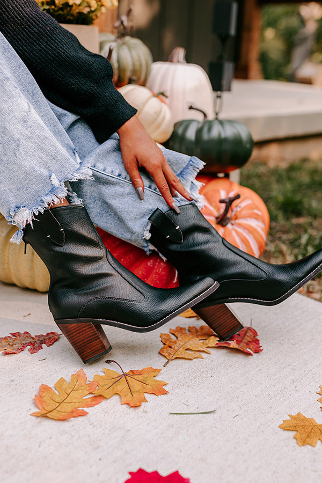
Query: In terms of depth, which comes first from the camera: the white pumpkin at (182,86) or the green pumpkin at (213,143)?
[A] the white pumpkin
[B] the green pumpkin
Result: [B]
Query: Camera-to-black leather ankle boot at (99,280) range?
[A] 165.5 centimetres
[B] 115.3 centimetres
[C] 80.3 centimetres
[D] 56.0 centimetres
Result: [B]
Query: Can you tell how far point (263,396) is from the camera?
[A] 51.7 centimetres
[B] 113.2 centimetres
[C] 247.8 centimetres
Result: [B]
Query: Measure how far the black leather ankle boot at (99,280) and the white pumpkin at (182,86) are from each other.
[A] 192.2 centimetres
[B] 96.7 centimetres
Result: [B]
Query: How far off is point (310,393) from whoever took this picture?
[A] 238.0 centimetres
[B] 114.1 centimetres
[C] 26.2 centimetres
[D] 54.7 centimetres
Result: [B]
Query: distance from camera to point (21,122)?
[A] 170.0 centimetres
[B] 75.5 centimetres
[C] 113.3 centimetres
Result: [C]
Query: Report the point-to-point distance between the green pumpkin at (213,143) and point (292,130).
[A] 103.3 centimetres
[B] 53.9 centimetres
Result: [A]
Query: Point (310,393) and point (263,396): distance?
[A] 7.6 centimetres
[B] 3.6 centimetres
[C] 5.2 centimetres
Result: [A]
